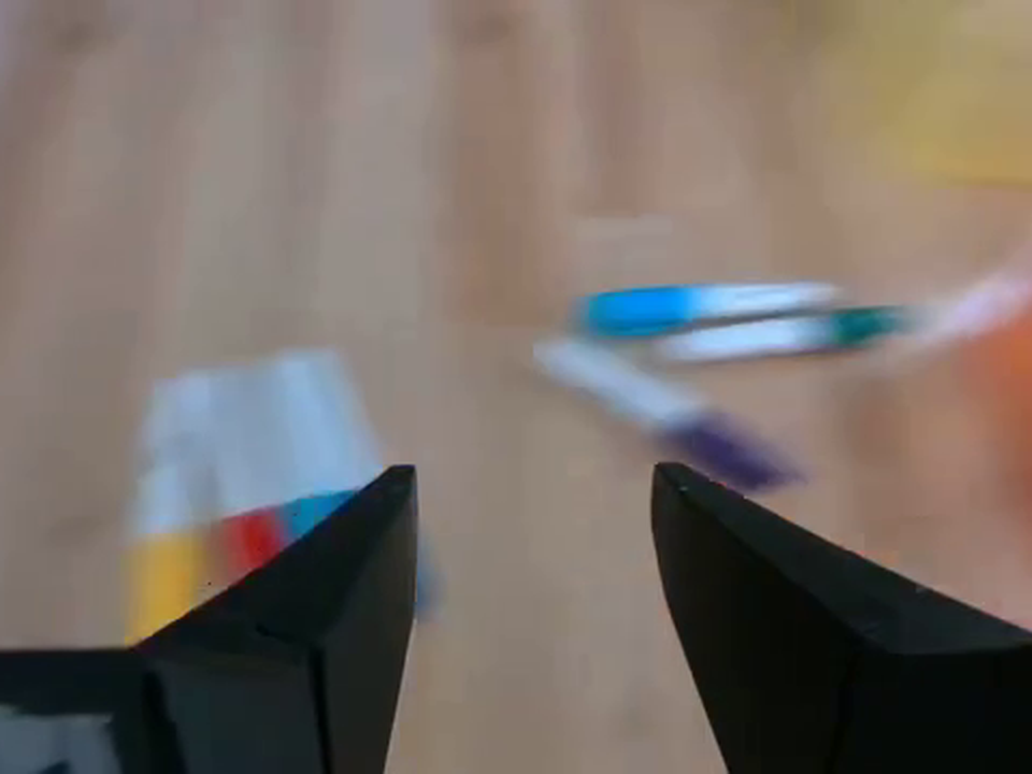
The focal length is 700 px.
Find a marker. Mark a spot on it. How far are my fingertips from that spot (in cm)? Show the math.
Where the fingertips would meet: at (548, 503), depth ≈ 10.9 cm
Marker: at (650, 400), depth ≈ 22.6 cm
Ahead = object depth - fingertip depth = 22.6 - 10.9 = 11.7 cm
Right of the fingertips ≈ 4.4 cm
Down from the fingertips ≈ -1.3 cm
Straight-line distance = √(ahead² + right² + down²) = √(11.7² + 4.4² + (-1.3)²) = 12.6 cm
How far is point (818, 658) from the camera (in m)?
0.066
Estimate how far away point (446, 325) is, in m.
0.236
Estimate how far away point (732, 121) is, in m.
0.301
